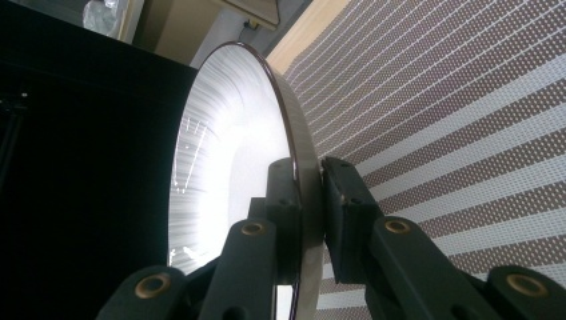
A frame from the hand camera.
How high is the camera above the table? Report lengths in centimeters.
18.6
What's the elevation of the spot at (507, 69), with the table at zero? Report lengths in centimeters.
0.0
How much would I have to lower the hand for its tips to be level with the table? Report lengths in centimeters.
11.3
